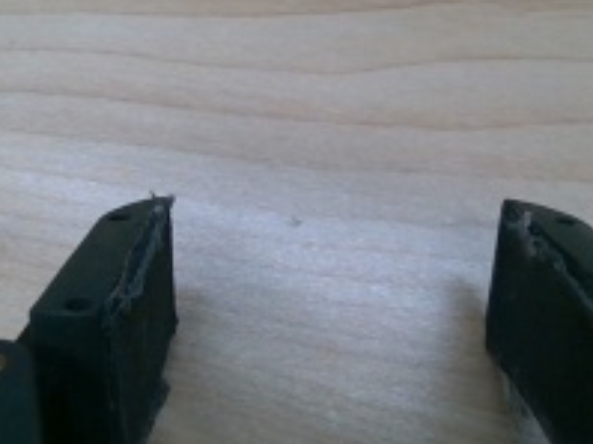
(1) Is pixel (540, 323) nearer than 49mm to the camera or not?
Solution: Nope.
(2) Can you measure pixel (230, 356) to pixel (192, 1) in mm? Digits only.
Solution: 79
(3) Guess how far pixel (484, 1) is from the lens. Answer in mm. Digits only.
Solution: 144
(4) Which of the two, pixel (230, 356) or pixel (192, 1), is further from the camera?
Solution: pixel (192, 1)
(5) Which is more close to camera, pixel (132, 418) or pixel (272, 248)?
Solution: pixel (132, 418)
